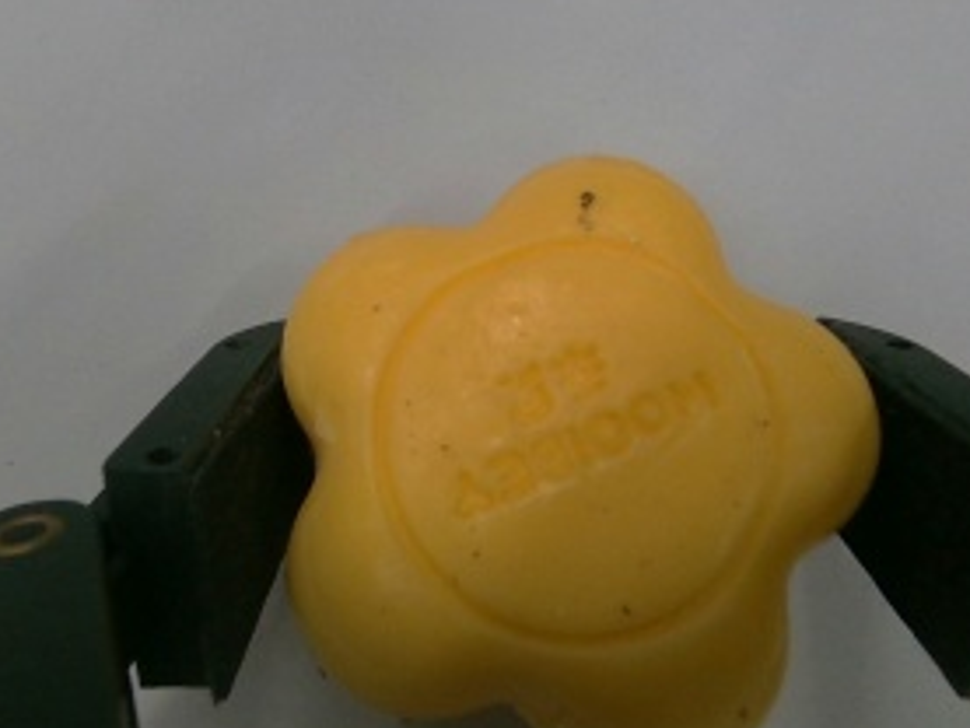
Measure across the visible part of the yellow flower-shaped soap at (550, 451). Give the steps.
Real size ≈ 5.2 cm
Edges: (316, 451), (873, 451)
Size in the image = 873 - 316 = 557 px
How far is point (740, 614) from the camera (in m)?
0.062
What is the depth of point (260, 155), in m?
0.121
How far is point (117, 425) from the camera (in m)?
0.108
